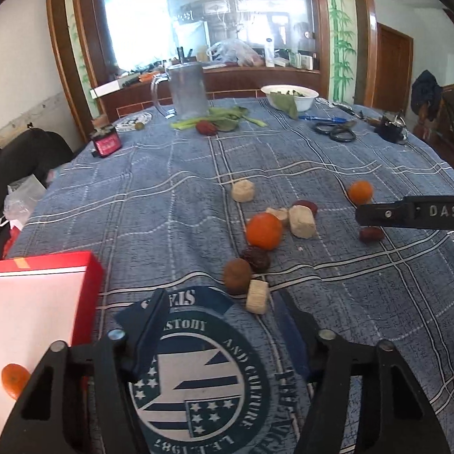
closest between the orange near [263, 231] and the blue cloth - The orange
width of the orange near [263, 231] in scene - 0.031 m
